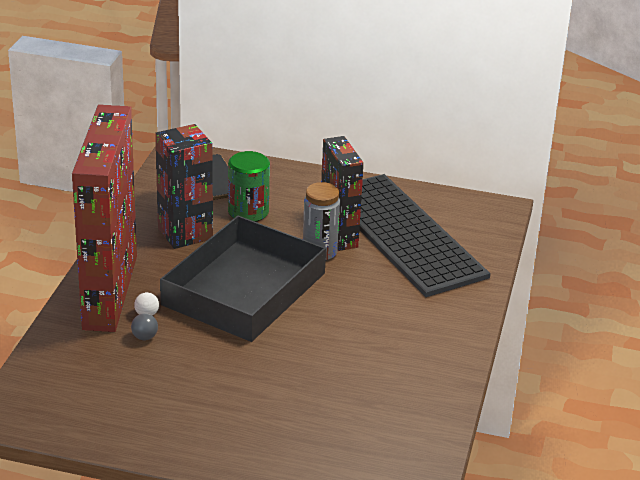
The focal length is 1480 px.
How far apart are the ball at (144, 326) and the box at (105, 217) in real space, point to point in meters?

0.20 metres

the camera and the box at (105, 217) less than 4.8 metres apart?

Yes

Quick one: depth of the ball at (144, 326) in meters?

2.34 metres

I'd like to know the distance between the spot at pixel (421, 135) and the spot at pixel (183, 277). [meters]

0.67 metres

